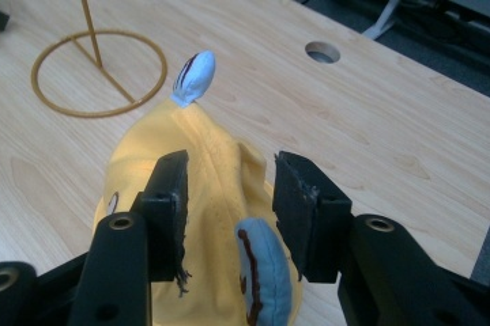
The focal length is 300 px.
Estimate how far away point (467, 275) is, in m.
0.255
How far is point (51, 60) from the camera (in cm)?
36.8
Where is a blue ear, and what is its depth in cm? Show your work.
Location: (196, 76)
Edges: (178, 105), (211, 52)
Size in pixels = sqrt((211 - 178)^2 + (105 - 52)^2) = 62 px
Physical size: about 3.6 cm
Depth = focal length * physical size / size in pixels = 300 * 3.6 / 62 = 17.4 cm
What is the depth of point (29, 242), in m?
0.245
